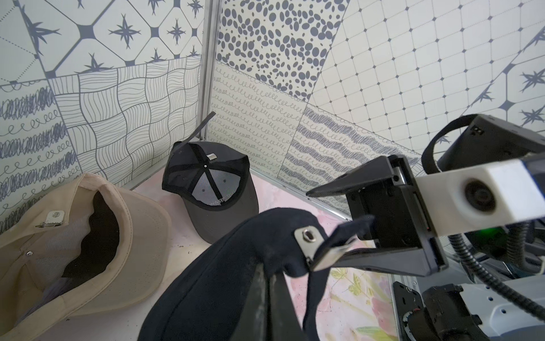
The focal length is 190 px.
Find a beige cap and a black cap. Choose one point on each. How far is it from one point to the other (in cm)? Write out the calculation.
Beige cap: pixel (74, 241), depth ≈ 35.6 cm
Black cap: pixel (212, 189), depth ≈ 56.2 cm
Difference in the image plane ≈ 20.9 cm
Depth difference = 56.2 - 35.6 = 20.6 cm
Straight-line distance = √(difference in the image plane² + depth difference²) = √(20.9² + 20.6²) = 29.3 cm
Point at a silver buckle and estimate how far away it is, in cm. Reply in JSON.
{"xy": [308, 236], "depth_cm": 10.1}
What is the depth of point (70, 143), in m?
0.34
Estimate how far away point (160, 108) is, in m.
0.52
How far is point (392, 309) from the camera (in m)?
0.46
